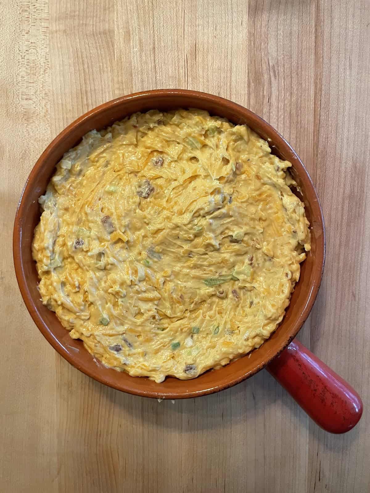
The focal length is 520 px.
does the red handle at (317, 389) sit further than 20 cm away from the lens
Yes
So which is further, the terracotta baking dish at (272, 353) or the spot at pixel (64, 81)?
spot at pixel (64, 81)
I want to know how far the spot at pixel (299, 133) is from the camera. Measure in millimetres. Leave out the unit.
400
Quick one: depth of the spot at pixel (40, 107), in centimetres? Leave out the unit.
39.6
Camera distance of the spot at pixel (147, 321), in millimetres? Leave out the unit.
370
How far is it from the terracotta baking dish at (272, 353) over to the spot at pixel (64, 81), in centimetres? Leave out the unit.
25.0
